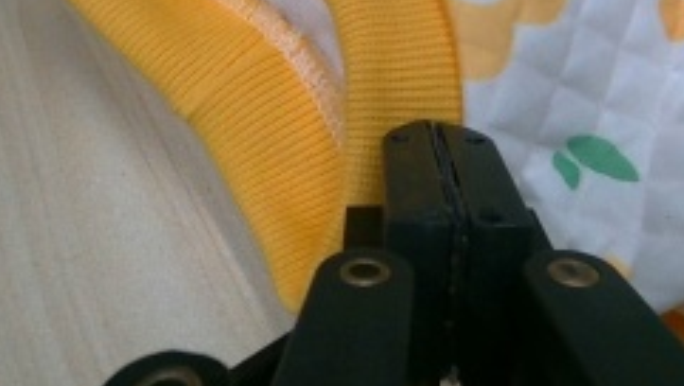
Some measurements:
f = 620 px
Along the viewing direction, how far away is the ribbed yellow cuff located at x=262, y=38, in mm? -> 104 millimetres
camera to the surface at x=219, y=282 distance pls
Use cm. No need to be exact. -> 13 centimetres
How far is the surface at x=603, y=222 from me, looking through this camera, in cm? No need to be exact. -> 10 centimetres
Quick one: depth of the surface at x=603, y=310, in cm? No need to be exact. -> 6 centimetres
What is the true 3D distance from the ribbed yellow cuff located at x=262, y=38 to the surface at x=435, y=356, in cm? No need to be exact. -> 6 centimetres
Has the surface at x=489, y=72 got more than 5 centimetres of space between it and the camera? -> yes
